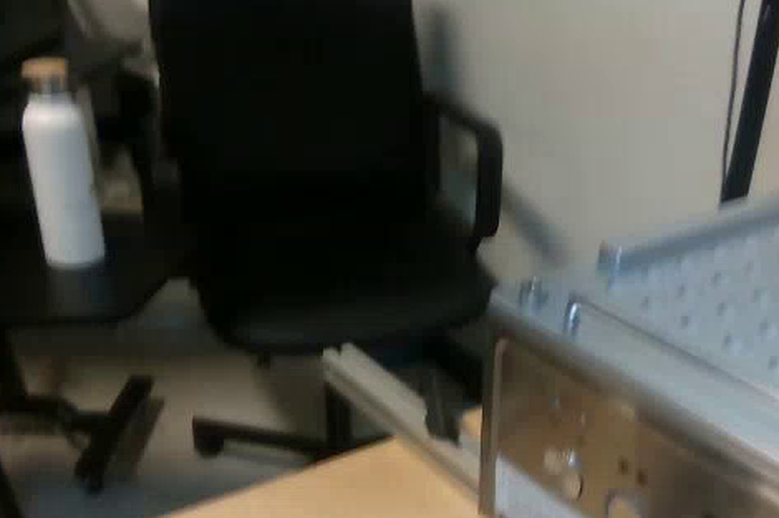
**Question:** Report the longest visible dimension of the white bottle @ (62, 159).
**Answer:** 0.8 feet.

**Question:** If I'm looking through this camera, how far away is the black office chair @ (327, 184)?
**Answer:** 5.9 feet.

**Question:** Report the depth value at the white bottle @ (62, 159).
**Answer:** 4.1 feet.

